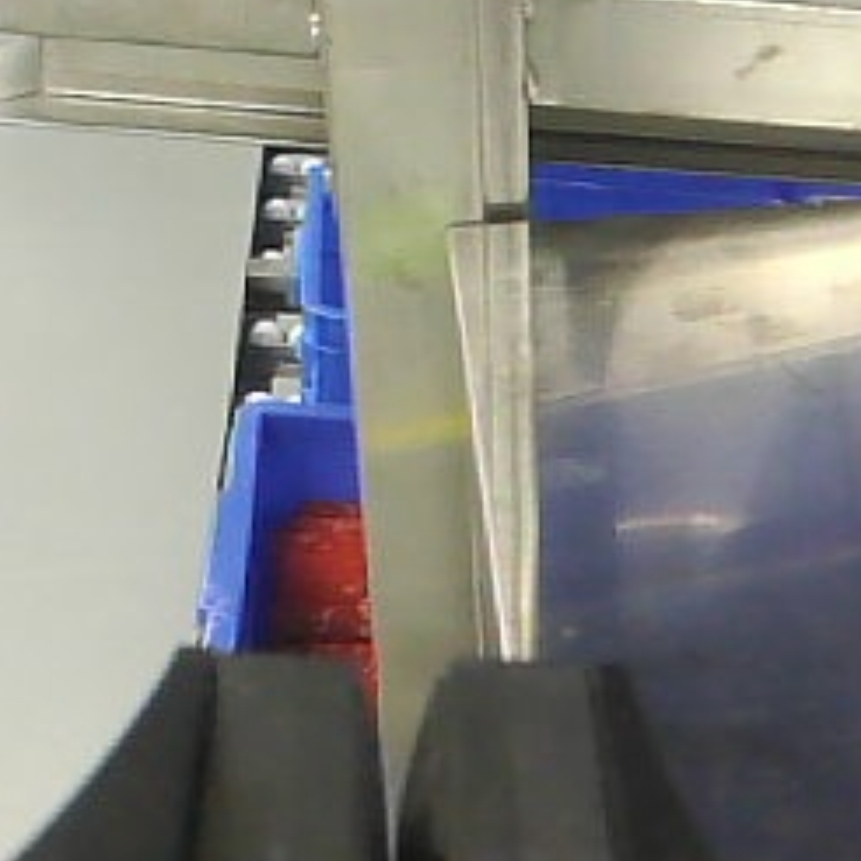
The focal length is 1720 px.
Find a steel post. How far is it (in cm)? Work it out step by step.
Location: (407, 159)
Opposite edges: (341, 203), (526, 196)
Apparent size = √((526 − 341)² + (203 − 196)²) = 185 px
True size ≈ 6.1 cm
Depth = focal length × true size ÷ apparent size = 1720 × 6.1 ÷ 185 = 56.7 cm
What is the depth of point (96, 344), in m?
2.294
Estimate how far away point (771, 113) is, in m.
0.574
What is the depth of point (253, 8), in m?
0.586
